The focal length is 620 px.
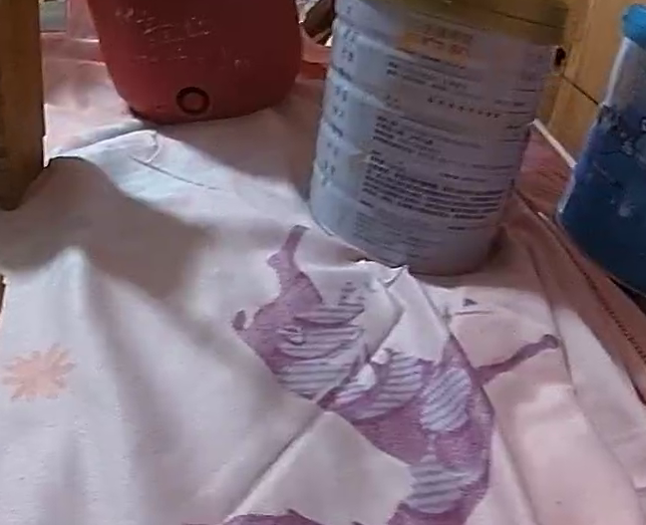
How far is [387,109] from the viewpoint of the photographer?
1.032ft

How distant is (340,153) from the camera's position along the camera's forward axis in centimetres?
34.7

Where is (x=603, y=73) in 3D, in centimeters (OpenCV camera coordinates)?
(30.4, -21.1, 58.6)

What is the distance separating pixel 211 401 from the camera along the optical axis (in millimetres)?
242

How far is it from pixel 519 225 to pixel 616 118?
0.103m

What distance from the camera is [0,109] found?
301 mm

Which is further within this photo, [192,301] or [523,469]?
[192,301]

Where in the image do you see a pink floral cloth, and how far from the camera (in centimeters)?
[188,385], 24.7 centimeters

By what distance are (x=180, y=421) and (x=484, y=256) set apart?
0.722 ft

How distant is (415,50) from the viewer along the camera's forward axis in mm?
292

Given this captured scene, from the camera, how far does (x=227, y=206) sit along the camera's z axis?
370 mm

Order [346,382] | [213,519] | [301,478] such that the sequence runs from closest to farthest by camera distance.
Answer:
1. [213,519]
2. [301,478]
3. [346,382]

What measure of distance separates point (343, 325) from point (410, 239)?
7.7 centimetres

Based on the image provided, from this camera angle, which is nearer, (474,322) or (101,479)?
(101,479)

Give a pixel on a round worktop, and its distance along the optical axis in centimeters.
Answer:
(268, 404), 24.8 centimeters

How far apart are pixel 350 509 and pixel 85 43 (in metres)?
0.510

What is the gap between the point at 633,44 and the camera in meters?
0.347

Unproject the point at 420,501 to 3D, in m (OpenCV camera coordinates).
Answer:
(0.040, 0.088, 0.219)

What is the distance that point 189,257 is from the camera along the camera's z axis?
0.321 metres
